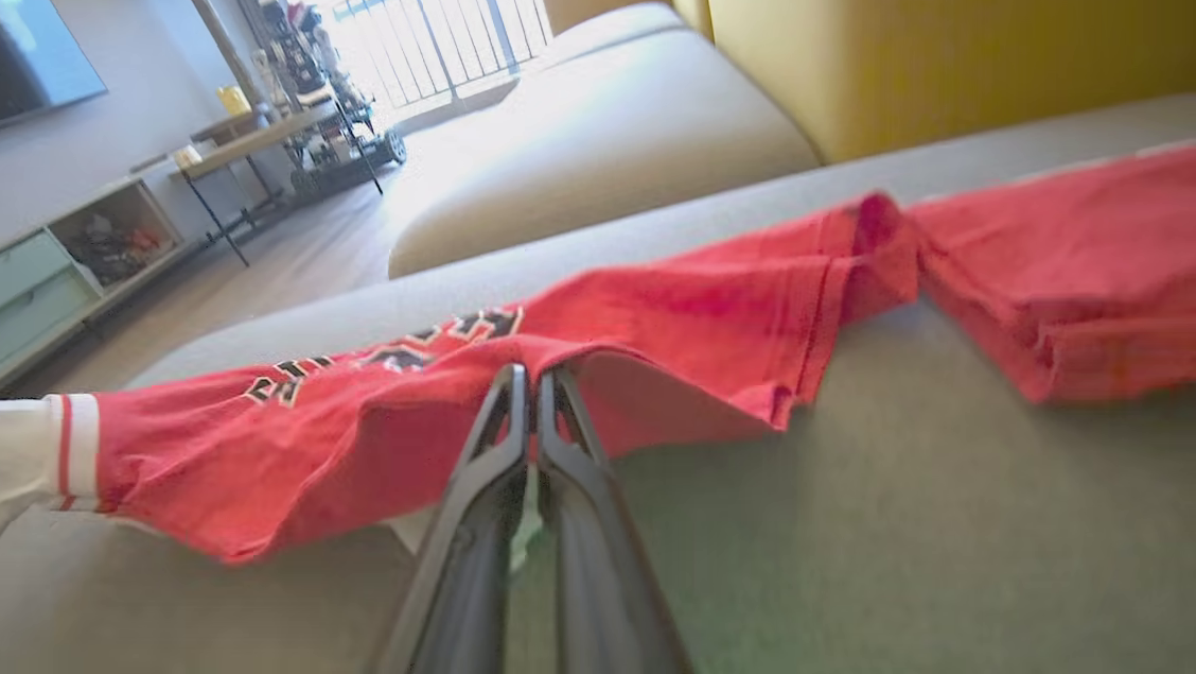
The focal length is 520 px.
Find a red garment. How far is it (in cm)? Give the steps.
Pixel: (263, 458)
Endpoints: (99, 495), (915, 291)
Apparent size = √((915 - 99)² + (495 - 291)²) = 841 px
Real size ≈ 37.4 cm
Depth = focal length · real size / apparent size = 520 · 37.4 / 841 = 23.1 cm
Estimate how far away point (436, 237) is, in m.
0.697
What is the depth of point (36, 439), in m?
0.227
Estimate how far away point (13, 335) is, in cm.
176.2
